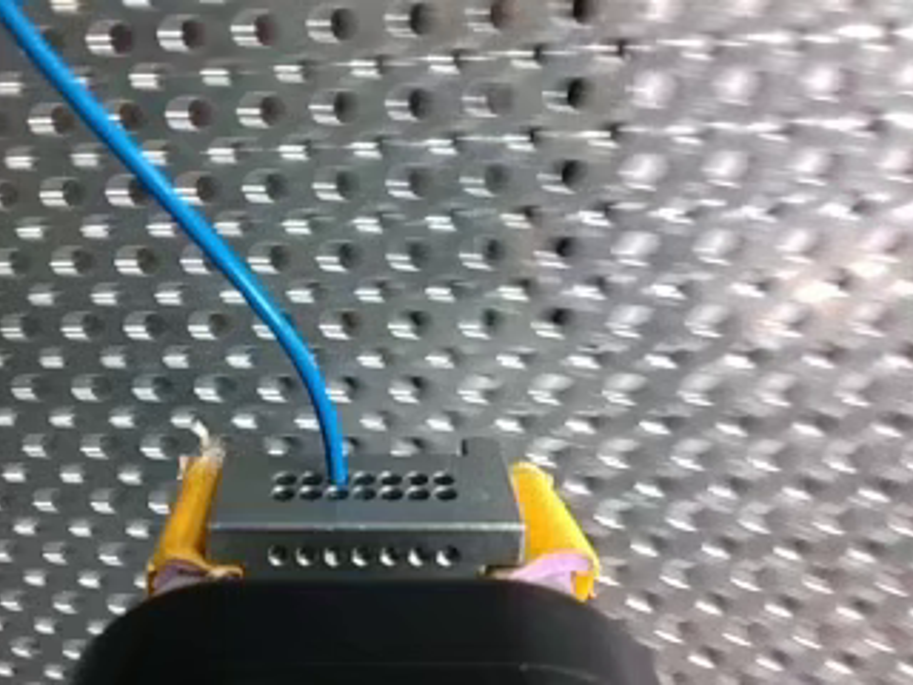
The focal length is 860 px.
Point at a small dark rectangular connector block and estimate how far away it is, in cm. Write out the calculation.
Pixel: (420, 518)
Endpoints: (212, 518), (517, 515)
Size in pixels = sqrt((517 - 212)^2 + (518 - 515)^2) = 305 px
True size: about 3.8 cm
Depth = focal length * true size / size in pixels = 860 * 3.8 / 305 = 10.7 cm
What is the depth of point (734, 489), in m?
0.247
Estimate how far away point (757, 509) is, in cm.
24.8
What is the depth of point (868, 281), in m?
0.222
